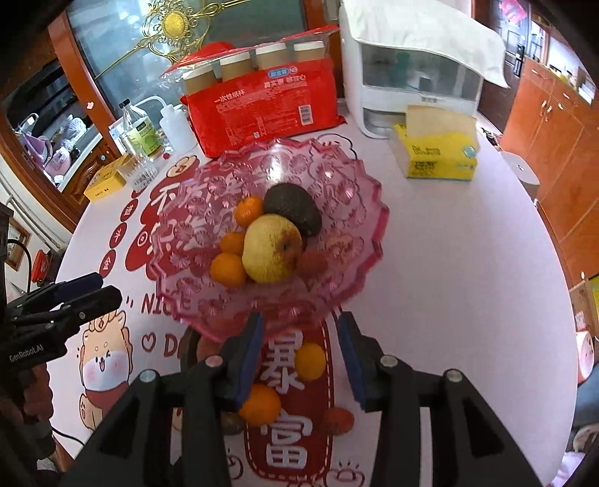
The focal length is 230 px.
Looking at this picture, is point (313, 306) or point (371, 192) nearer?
point (313, 306)

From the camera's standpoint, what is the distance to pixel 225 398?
64mm

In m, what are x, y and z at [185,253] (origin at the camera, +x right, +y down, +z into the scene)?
(-0.145, -0.006, 0.264)

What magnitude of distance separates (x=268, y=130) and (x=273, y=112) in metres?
0.04

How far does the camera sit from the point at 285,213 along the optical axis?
253mm

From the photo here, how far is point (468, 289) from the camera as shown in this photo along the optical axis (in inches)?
8.94

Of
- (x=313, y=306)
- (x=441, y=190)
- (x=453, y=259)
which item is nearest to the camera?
(x=313, y=306)

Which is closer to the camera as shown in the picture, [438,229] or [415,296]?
[415,296]

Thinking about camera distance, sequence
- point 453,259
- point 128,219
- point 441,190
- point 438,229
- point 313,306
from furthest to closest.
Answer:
1. point 128,219
2. point 441,190
3. point 438,229
4. point 453,259
5. point 313,306

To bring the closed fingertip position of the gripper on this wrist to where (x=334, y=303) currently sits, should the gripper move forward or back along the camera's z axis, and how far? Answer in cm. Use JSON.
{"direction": "forward", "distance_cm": 5.1}

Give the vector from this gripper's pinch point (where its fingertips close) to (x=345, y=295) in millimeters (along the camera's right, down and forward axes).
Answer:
(35, -6, 51)

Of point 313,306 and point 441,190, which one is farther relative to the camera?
point 441,190

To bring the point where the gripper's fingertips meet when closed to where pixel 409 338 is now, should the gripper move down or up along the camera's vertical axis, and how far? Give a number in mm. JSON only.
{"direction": "down", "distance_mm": 50}

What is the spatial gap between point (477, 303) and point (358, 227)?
182mm

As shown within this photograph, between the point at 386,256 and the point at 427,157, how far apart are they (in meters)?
0.17

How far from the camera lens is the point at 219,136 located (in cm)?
36.9

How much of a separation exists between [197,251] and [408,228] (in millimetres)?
279

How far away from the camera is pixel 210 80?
11.16 inches

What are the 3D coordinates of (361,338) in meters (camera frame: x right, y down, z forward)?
(0.027, 0.036, 0.094)

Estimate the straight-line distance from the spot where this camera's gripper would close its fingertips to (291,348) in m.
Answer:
0.12

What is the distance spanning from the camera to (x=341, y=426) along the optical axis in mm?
164

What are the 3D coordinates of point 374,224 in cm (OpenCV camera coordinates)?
(7.1, -3.2, 21.1)

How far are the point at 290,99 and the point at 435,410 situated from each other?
447mm

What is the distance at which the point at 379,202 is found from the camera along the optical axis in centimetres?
22.1

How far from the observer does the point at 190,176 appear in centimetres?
40.7

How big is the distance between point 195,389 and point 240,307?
0.16m

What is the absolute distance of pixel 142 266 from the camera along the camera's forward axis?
0.32 m
